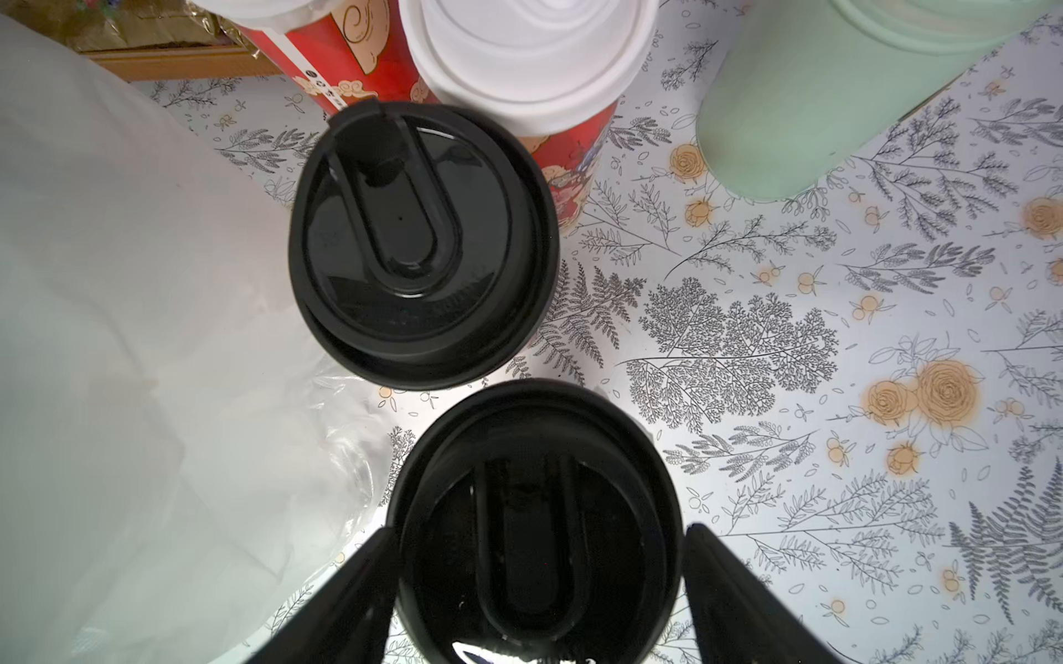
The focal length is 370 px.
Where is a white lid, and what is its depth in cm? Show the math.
Location: (537, 63)
Opposite edges: (418, 68), (639, 68)
Size in the image = 639 − 418 = 221 px
True size ≈ 7.4 cm
Depth = focal length × true size / size in the image = 370 × 7.4 / 221 = 12.4 cm
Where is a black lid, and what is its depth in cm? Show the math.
Location: (422, 245)
Opposite edges: (291, 231), (556, 262)
Size in the image = √((556 − 291)² + (262 − 231)²) = 267 px
True size ≈ 8.1 cm
Depth = focal length × true size / size in the image = 370 × 8.1 / 267 = 11.2 cm
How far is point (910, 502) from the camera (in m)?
0.265
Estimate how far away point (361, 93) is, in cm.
19.1
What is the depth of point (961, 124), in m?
0.285
